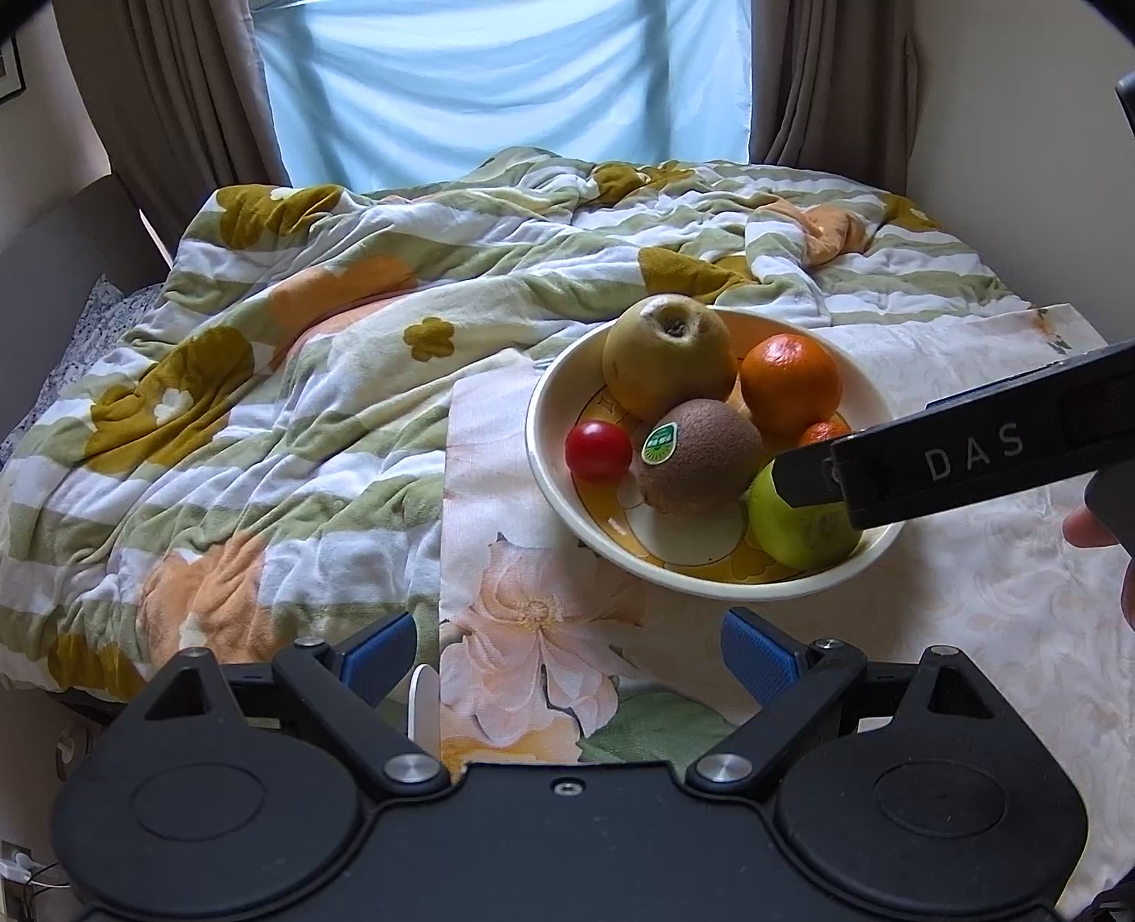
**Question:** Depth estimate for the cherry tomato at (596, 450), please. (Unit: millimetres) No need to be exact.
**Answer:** 245 mm

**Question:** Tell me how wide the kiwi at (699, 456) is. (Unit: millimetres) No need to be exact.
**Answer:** 48 mm

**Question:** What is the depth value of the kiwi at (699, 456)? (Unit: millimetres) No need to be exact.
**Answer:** 218 mm

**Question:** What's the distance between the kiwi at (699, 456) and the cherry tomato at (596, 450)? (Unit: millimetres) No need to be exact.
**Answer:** 50 mm

